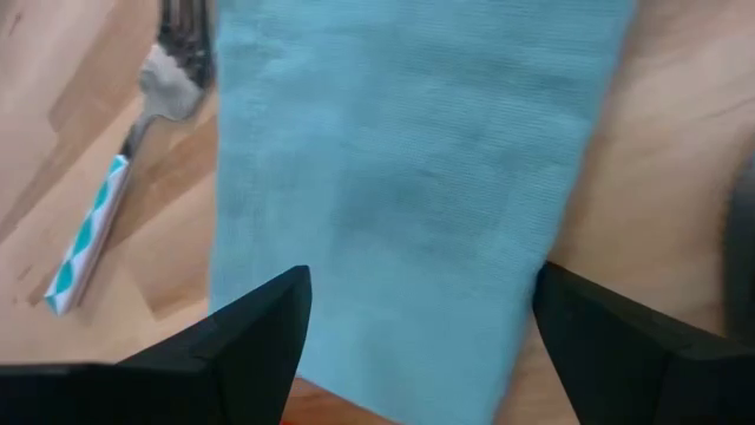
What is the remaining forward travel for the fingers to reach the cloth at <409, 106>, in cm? About 1.5cm
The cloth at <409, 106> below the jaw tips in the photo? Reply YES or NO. NO
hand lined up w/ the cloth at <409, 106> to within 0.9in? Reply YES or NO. NO
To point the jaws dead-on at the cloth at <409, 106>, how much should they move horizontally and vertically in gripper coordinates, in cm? Left by 0.3cm, up by 4.6cm
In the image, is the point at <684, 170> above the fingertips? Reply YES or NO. YES
